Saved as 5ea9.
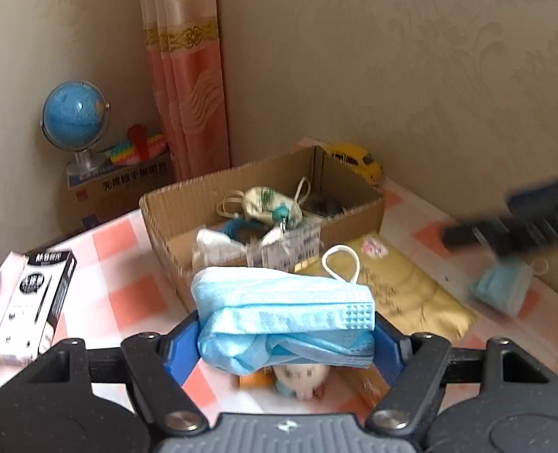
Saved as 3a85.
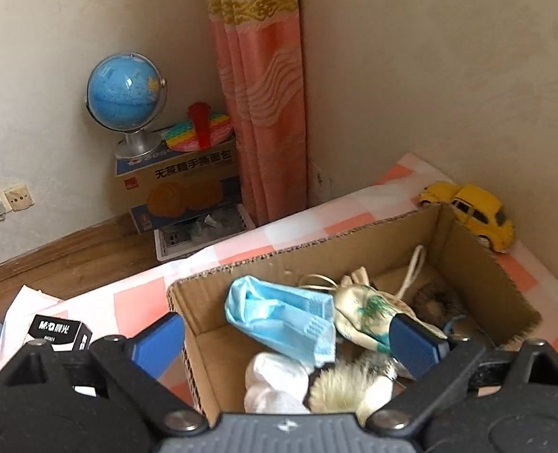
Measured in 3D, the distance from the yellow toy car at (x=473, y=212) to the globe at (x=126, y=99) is 0.78 metres.
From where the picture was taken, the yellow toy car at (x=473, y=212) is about 0.32 metres away.
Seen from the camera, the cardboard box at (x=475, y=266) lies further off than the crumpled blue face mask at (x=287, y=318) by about 0.04 metres.
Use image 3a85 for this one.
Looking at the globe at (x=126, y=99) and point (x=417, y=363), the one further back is the globe at (x=126, y=99).
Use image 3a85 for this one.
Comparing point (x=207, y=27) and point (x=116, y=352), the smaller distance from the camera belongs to point (x=116, y=352).
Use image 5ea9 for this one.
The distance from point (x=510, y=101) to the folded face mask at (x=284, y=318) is 0.36 metres.
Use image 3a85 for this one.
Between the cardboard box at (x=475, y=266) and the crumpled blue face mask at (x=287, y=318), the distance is 0.16 metres.
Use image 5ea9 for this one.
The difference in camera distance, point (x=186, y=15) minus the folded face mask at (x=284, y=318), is 0.57 metres.
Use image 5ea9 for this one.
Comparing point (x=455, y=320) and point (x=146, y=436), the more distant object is point (x=455, y=320).
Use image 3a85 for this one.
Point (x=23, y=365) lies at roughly 0.07 metres from the camera.
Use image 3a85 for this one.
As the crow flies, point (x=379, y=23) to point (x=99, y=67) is 0.67 metres.
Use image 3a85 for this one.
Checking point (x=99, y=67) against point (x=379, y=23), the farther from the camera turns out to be point (x=99, y=67).
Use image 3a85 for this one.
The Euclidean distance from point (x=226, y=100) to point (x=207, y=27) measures 0.32 metres.
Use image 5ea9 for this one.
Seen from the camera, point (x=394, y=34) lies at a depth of 0.40 metres.
